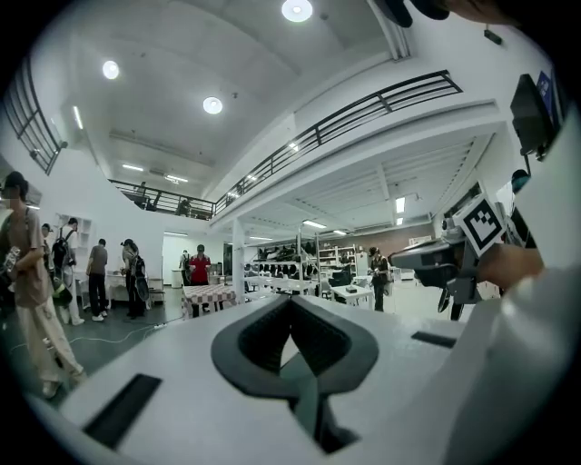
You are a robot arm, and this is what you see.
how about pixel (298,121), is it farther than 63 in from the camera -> Yes
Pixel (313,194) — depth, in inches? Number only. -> 121.5
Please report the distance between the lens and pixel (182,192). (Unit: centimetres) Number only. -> 725.1
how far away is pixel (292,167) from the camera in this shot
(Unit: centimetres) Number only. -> 219.2
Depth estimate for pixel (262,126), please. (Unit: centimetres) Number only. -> 353.7
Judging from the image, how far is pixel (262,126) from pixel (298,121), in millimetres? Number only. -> 1273
